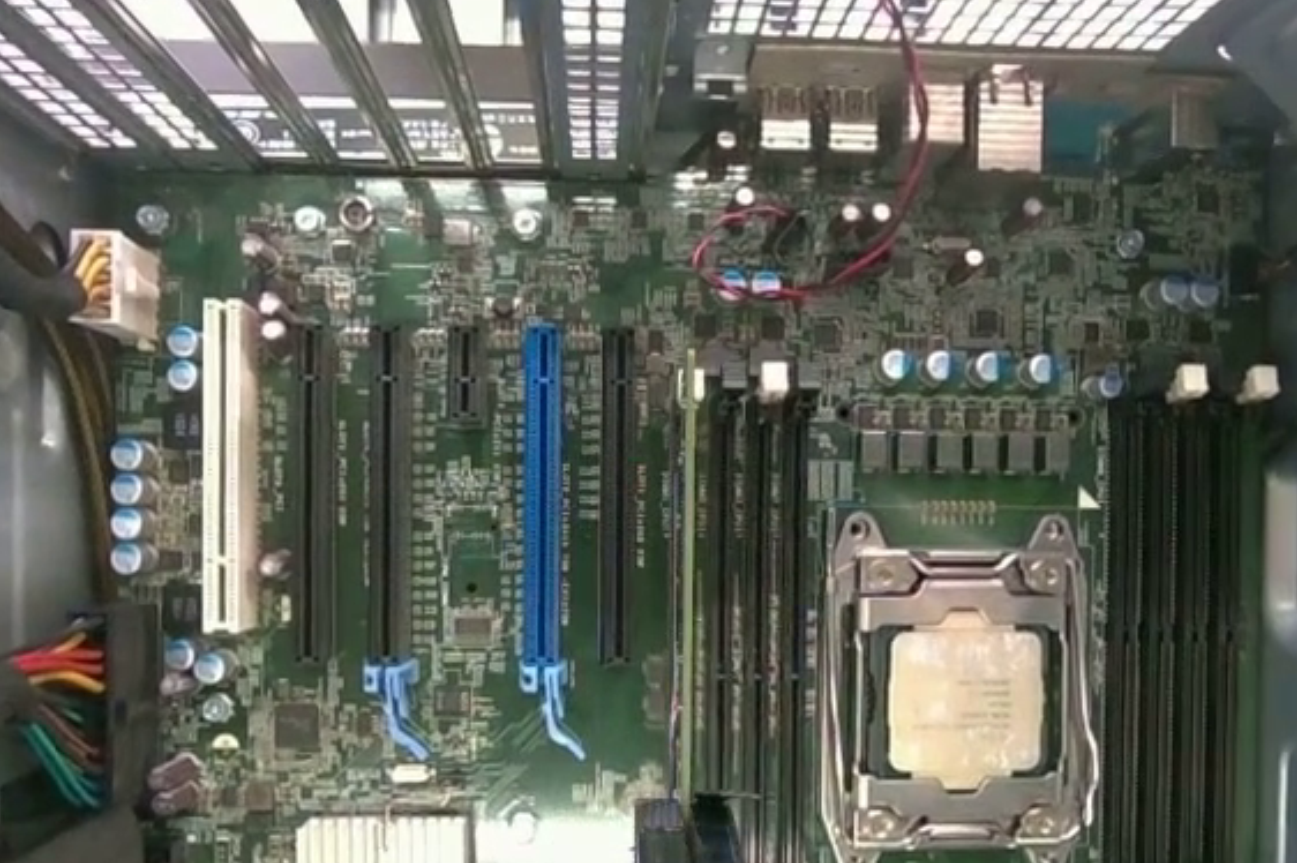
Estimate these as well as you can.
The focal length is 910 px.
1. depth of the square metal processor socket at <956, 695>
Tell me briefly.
Looks like 25.0 cm.
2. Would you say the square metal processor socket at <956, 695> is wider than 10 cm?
no
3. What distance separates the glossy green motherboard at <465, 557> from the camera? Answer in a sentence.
It's about 24.9 cm away.
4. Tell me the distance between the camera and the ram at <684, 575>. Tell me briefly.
Approximately 25.0 cm.
